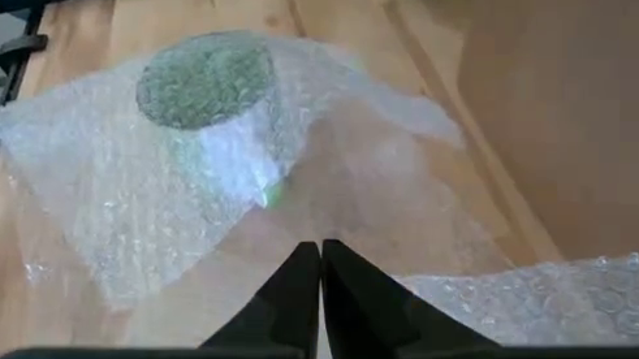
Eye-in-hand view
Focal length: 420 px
Q1. Now determine: the spot at (31, 273) or the spot at (575, 94), which is farther from the camera? Answer in JSON.
A1. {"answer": "spot at (31, 273)"}

Q2. Now determine: the spot at (73, 68) or the spot at (504, 250), which is farther from the camera? Answer in JSON.
A2. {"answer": "spot at (73, 68)"}

Q3. depth from camera for the spot at (206, 232)
[centimeters] Answer in JSON.
A3. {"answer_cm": 30.5}

Q4. How far away does the spot at (491, 27) sit from the point where this was shot, in centimeters? Answer in JSON.
A4. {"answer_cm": 31.0}

Q5. Say the depth of the spot at (324, 193). [centimeters] Answer in JSON.
A5. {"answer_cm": 32.3}

